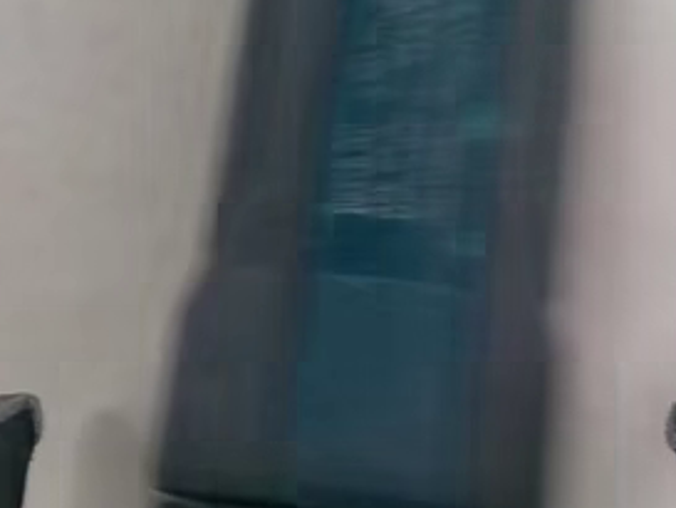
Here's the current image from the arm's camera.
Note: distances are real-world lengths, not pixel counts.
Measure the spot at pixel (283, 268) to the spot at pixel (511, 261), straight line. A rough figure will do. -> 2 centimetres
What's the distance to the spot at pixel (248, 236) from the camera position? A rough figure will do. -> 8 centimetres
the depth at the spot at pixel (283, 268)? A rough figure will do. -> 8 centimetres
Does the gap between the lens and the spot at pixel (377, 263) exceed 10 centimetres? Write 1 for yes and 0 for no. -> 0
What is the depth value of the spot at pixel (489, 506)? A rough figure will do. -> 8 centimetres
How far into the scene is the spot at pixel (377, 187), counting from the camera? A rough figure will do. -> 8 centimetres
